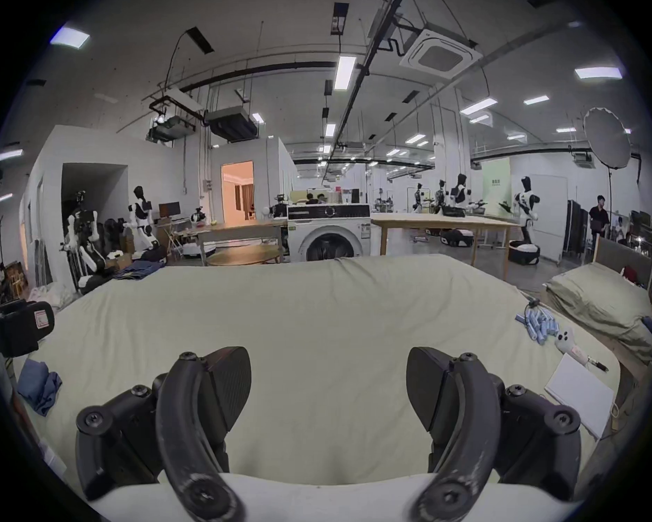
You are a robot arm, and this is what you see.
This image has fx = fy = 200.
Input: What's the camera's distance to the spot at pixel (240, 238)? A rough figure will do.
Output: 57 inches
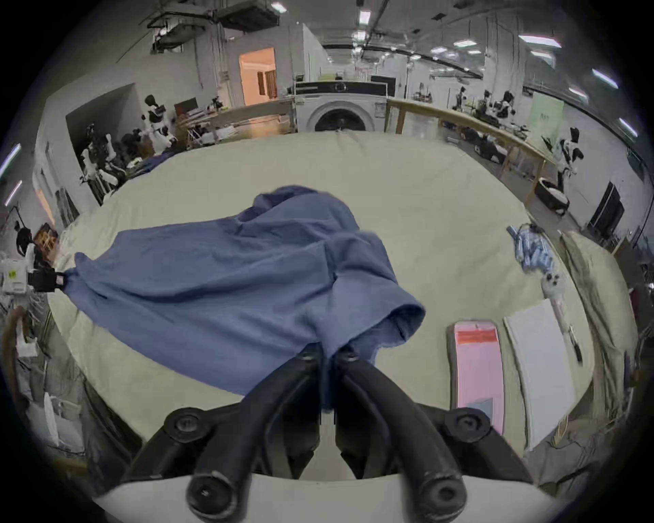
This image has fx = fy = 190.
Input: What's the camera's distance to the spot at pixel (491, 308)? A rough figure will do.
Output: 8 inches
